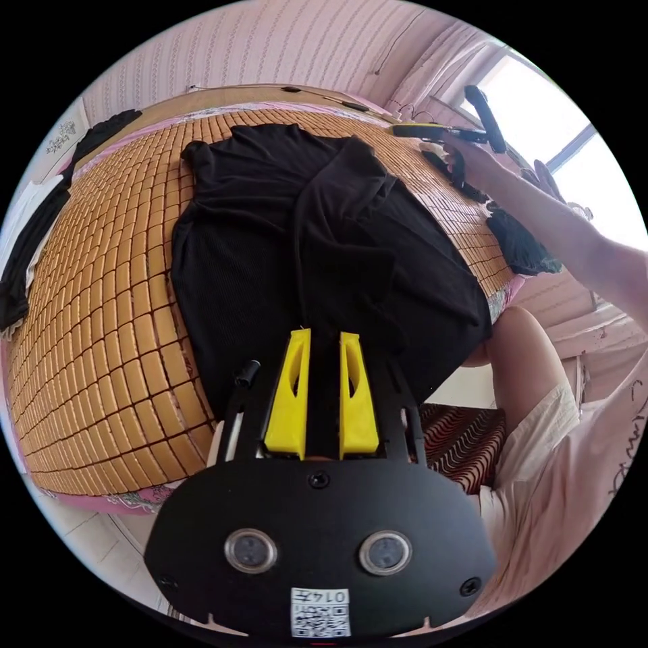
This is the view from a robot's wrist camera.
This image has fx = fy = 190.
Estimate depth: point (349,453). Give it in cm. approx. 6.1 centimetres
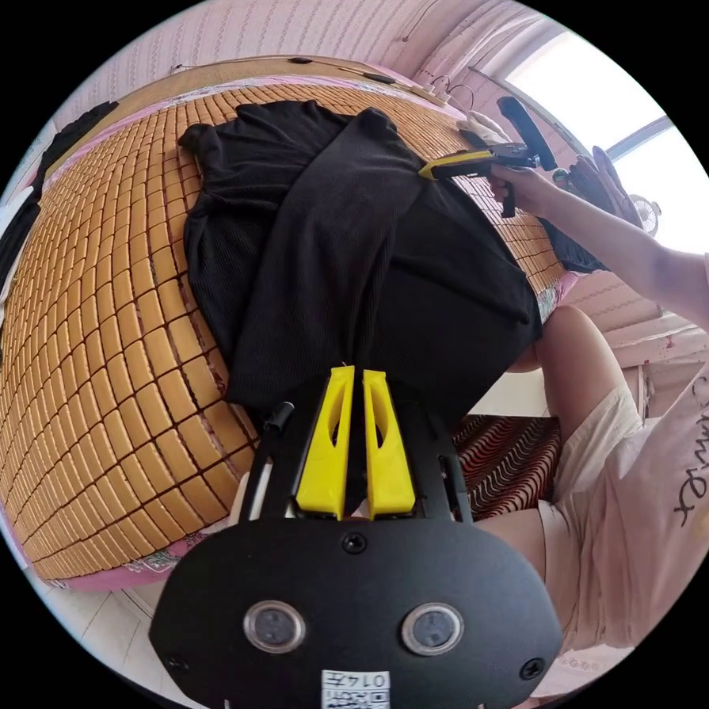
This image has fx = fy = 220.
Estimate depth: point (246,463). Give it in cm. approx. 16.0 centimetres
